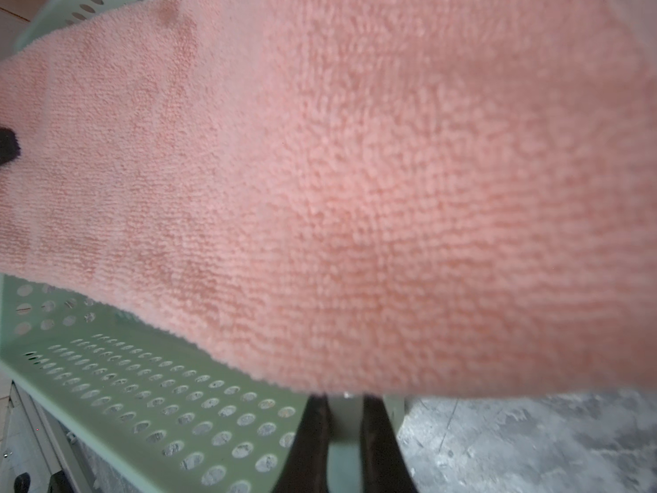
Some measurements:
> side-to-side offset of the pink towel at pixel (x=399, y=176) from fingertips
12 mm right.
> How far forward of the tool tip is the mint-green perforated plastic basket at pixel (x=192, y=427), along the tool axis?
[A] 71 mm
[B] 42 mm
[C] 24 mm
[C]
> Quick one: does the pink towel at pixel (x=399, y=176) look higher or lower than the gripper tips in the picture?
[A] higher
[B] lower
[A]
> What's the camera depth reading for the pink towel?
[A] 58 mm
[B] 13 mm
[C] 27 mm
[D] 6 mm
[A]
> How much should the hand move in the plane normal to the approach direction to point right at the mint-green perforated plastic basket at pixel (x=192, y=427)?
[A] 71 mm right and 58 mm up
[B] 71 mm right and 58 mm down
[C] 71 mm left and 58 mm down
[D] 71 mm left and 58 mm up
[C]
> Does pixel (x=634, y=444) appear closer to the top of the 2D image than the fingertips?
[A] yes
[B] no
[B]
